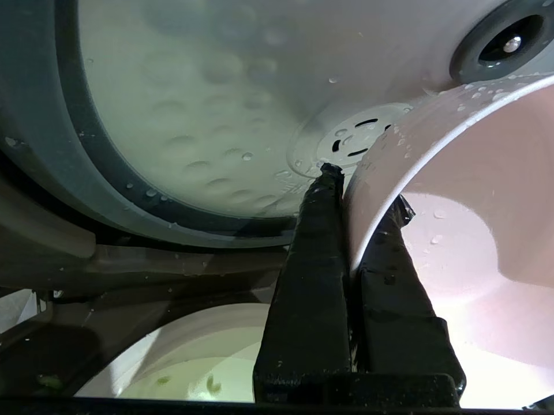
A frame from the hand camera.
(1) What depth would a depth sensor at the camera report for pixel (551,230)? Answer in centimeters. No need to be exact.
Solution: 16 centimeters
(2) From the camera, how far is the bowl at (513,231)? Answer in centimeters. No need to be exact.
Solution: 17 centimeters
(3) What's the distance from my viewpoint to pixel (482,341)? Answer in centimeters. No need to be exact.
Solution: 17 centimeters
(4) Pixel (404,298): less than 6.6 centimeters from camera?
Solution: no
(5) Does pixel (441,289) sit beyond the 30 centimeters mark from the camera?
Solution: no
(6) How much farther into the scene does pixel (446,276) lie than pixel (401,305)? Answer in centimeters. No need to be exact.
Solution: 9 centimeters
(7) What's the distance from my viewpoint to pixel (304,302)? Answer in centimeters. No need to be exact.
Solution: 8 centimeters
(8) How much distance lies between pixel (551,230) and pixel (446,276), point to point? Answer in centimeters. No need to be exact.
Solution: 5 centimeters
